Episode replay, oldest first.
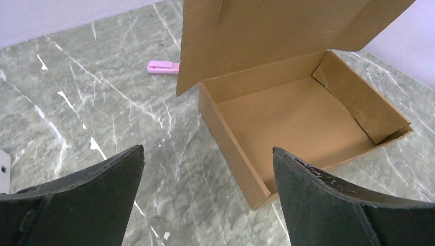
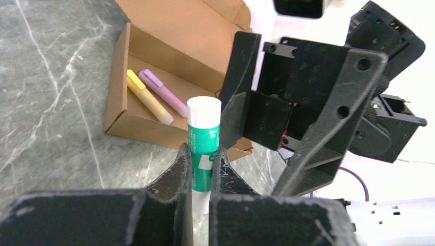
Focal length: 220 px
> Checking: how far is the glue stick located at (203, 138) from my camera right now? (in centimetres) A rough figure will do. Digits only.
13
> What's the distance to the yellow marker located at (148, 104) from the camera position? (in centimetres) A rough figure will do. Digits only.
38
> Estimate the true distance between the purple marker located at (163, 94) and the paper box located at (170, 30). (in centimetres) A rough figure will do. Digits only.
13
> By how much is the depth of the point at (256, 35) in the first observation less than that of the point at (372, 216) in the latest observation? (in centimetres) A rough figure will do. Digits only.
6
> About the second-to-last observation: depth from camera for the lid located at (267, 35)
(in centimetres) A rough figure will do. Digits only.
29
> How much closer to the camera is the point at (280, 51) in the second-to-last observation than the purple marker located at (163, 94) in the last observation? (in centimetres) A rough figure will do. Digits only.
7
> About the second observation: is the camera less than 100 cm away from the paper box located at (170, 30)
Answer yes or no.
Yes.
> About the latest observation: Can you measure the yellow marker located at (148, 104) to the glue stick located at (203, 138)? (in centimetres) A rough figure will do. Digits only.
27
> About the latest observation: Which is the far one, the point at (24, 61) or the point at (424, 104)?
point at (424, 104)
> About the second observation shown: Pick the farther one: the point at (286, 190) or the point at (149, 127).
point at (149, 127)
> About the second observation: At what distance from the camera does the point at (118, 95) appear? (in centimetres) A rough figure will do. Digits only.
30
